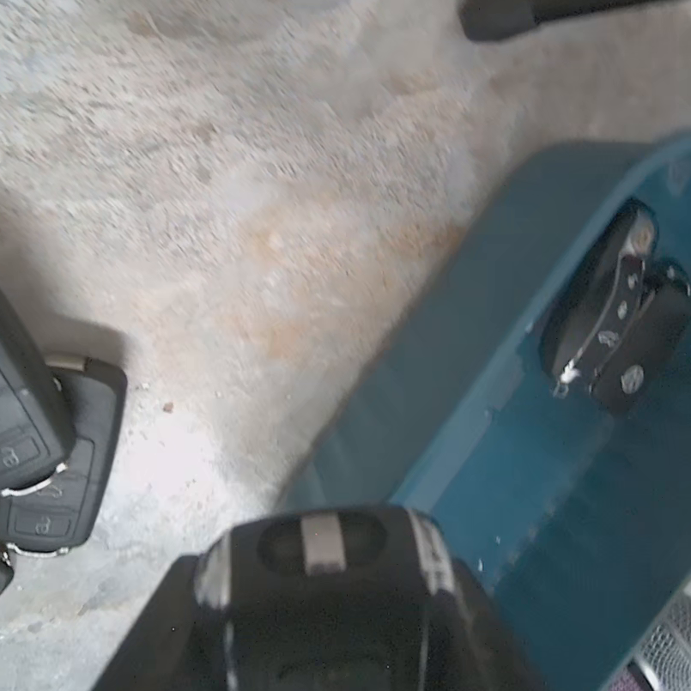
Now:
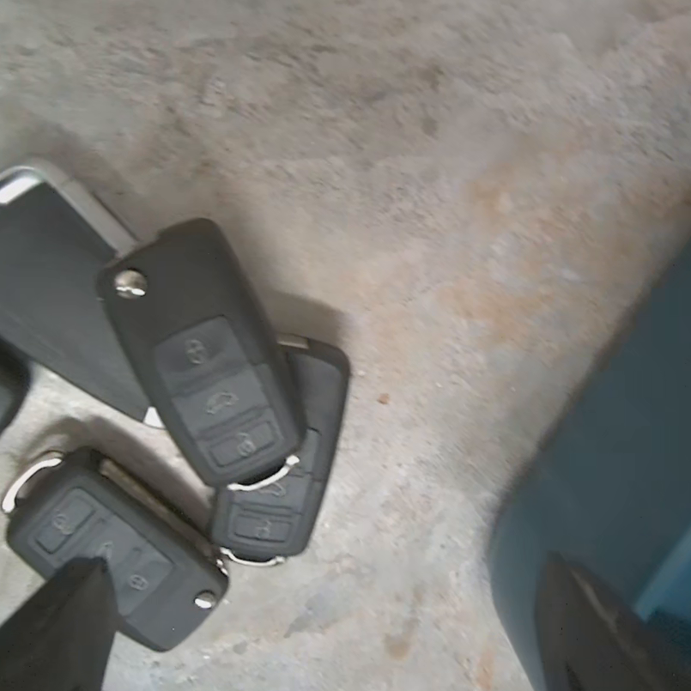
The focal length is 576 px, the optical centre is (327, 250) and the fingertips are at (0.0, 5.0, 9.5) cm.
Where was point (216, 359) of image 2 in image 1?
out of view
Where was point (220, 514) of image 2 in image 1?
[0, 514]
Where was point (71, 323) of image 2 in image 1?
out of view
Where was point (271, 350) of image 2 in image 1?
[35, 377]
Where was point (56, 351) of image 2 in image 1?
out of view
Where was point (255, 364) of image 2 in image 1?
[15, 390]
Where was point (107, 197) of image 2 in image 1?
out of view
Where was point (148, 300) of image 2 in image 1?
out of view
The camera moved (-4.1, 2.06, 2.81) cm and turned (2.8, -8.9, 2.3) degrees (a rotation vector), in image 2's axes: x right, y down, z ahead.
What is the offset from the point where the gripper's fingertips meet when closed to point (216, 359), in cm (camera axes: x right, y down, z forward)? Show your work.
Same point in image 1: out of view, so can't triangulate
Depth by eye ≈ 13.7 cm
Right of the camera ≈ -2.6 cm
Down from the camera ≈ 2.4 cm
Offset = (right, down, depth) − fingertips = (-2.6, 2.4, 13.7) − (0.0, 5.0, 9.5) = (-2.6, -2.6, 4.2) cm
Between the fingers? no
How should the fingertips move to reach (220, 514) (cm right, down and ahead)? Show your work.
Same point in image 1: (0, 514)
Lens distortion: small
Without the rotation = (0, 514) rotated by (-2.8, 8.9, -2.3) degrees = (114, 539)
Disparity in x = 114 − 220 = -106 px
Pixels from centre = 114 − 327 = -213 px
Depth = (focal length × move right − pixels from centre × move ahead) ÷ disparity = (576 × (-4.1) − (-213) × 2.81) ÷ (-106) = (-2361.6 − (-598.53)) ÷ (-106) = -1763.07 ÷ (-106) = 16.6 cm
Right of the camera ≈ -3.1 cm
Down from the camera ≈ 7.1 cm
Offset = (right, down, depth) − fingertips = (-3.1, 7.1, 16.6) − (0.0, 5.0, 9.5) = (-3.1, 2.1, 7.1) cm
Between the fingers? no
